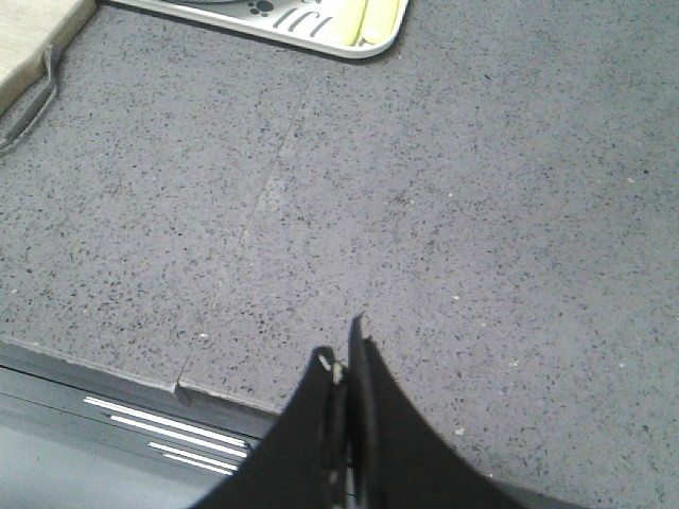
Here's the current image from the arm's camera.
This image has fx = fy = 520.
Input: distance from camera to the spot at pixel (557, 421)? I need it in centimetres.
Output: 26.2 centimetres
Input: For this image, determine the depth of the spot at pixel (343, 407). I need it in centimetres.
Output: 9.0 centimetres
Input: camera to the spot at pixel (261, 74) longer than camera to the spot at pixel (564, 464)?
Output: Yes
Input: Determine whether the spot at pixel (592, 386) is located at a distance greater than 59 centimetres from the camera.
Output: No
Input: Give me the range from the camera to the spot at pixel (74, 77). I need it in centimetres.
Output: 36.2 centimetres
Input: What is the true 3D distance from the spot at pixel (261, 74) to the spot at pixel (74, 77)? I need it in centimetres.
Output: 12.7 centimetres
Input: Let me know the depth of the spot at pixel (490, 132). I need it in centimetres.
Output: 36.0 centimetres
Input: Compute the norm of the vector from the spot at pixel (592, 386) to the spot at pixel (564, 464). I need it in centimetres.
Output: 4.4 centimetres
